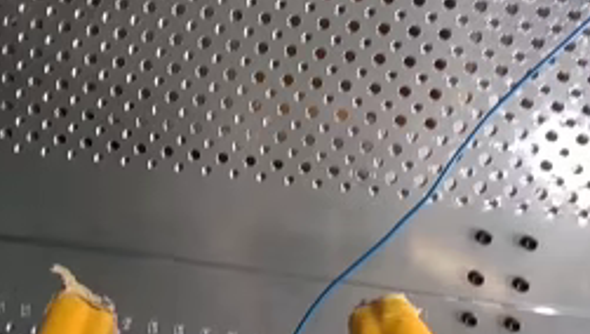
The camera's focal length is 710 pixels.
[request] I'd like the distance from the camera to the perforated table at (217, 62).
[reply] About 0.50 m.
[request] I'd like the distance from the camera to the spot at (12, 252).
[reply] About 0.51 m.
[request] I'd like the distance from the camera to the spot at (271, 198).
[reply] About 0.51 m.
[request] I'd like the distance from the camera to the spot at (3, 137).
[reply] About 0.50 m.
[request] I'd like the distance from the camera to the spot at (304, 88).
[reply] About 0.50 m.
[request] I'd like the distance from the camera to the spot at (257, 31).
[reply] About 0.49 m.
